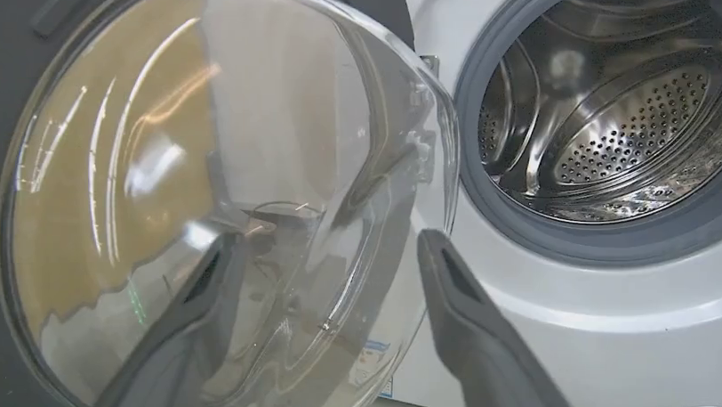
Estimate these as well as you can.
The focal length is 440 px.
> How far does the machine at [664, 337] lie from the point of view of this shot? Tell me briefly.
Looking through the camera, the machine at [664, 337] is about 20.6 inches away.
> Compared with the point at [151, 108], is the point at [398, 53] closer to the camera? (Y/N)
N.
> Estimate how far from the lens the point at [76, 226] is. Tell me briefly.
From where the picture was taken, the point at [76, 226] is about 7.2 inches away.
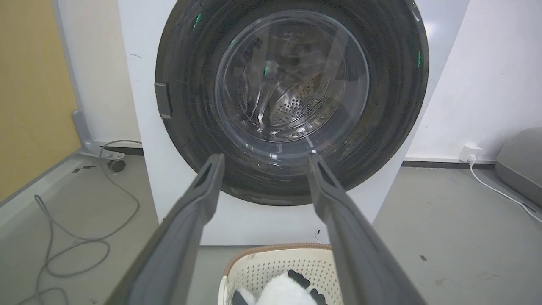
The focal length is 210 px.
> How far does the door at [389, 106] lie from the point of view of this shot? Tell me briefly.
Looking through the camera, the door at [389, 106] is about 16.0 inches away.
> Compared with the point at [493, 48], is the point at [463, 155] closer to the camera? (Y/N)
N.
> Estimate how far from the lens the point at [276, 206] is. Tell me briefly.
From where the picture was taken, the point at [276, 206] is about 21.8 inches away.
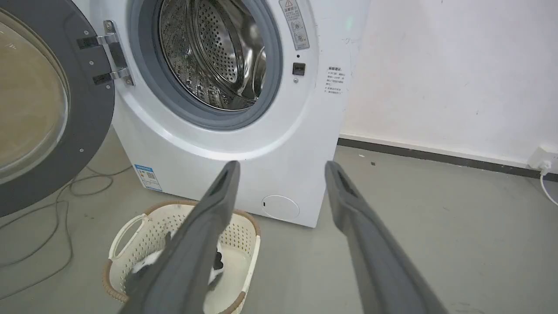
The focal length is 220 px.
> How far does the point at [331, 95] lie from the point of view of this shot? Tell me briefly.
Looking through the camera, the point at [331, 95] is about 15.5 inches away.
> Compared with the door at [44, 109], is the point at [149, 155] closer to the camera? (Y/N)
N.
> Estimate how far from the lens the point at [185, 21] is. Tell me briefly.
From where the picture was taken, the point at [185, 21] is about 28.6 inches away.
